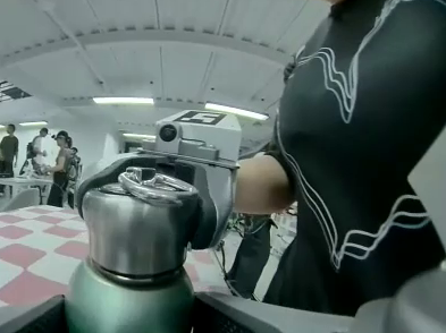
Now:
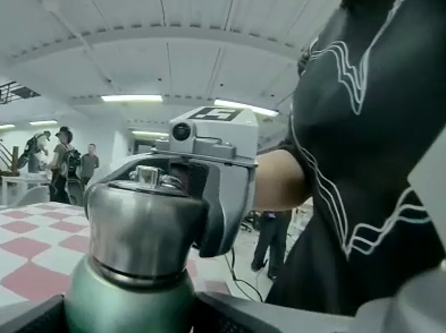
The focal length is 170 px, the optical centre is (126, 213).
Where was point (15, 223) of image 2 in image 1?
[7, 228]
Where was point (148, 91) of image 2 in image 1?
[139, 93]
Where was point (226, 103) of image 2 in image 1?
[215, 107]
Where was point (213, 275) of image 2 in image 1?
[212, 278]
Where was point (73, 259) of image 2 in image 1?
[70, 267]
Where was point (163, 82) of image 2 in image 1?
[155, 85]
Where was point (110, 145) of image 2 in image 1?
[101, 147]
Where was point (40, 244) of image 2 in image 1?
[35, 251]
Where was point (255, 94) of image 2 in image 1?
[246, 98]
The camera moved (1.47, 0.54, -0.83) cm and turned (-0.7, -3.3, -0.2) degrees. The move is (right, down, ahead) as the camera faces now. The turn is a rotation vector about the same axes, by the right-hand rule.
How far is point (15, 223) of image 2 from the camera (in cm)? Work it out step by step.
Same point in image 1: (7, 228)
Lens distortion: too large to triangulate
Depth ≈ 37.7 cm
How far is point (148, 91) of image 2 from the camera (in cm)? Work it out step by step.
Same point in image 1: (139, 93)
Lens distortion: too large to triangulate
Depth ≈ 325.7 cm
